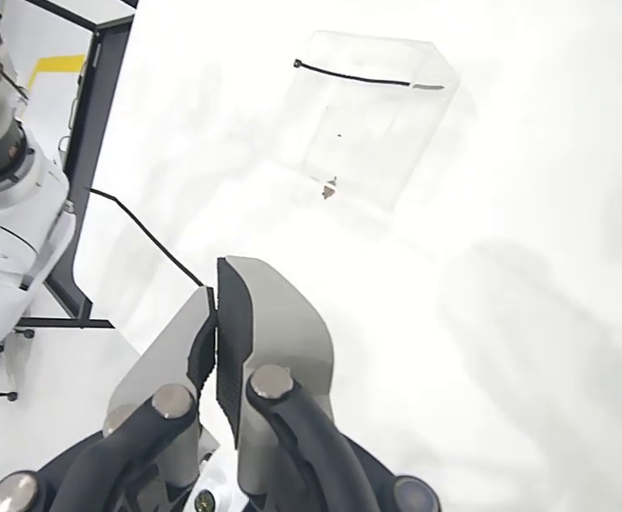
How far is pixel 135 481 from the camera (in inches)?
2.58

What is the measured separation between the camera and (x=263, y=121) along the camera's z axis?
37.6cm

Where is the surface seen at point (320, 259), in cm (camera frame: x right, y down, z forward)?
(0.5, 0.6, 32.4)

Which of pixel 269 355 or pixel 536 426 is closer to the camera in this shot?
pixel 269 355

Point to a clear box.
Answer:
(381,153)

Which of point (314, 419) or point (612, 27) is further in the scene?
point (612, 27)

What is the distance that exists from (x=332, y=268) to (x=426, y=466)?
0.459ft

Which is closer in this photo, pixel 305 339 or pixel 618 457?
pixel 305 339

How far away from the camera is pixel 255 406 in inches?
3.07

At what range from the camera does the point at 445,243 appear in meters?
0.271

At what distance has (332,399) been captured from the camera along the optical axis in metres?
0.305

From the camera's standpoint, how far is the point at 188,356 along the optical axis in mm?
89

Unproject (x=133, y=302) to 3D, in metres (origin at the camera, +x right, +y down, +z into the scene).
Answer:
(-0.218, 0.061, 0.477)

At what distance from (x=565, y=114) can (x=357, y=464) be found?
0.235 metres

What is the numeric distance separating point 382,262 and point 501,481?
0.140m

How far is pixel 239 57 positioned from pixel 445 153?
0.241 meters

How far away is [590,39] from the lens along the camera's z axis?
234 millimetres

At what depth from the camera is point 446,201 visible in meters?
0.273
